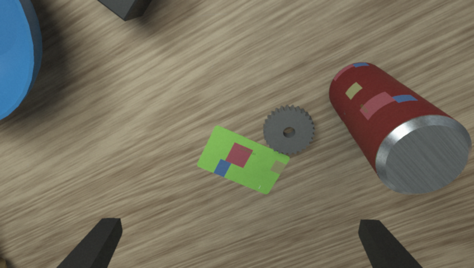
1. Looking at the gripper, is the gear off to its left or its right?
right
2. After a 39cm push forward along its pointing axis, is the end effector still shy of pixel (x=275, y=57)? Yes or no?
no
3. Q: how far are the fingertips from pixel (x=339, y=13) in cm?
23cm
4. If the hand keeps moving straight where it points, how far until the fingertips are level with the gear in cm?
20cm
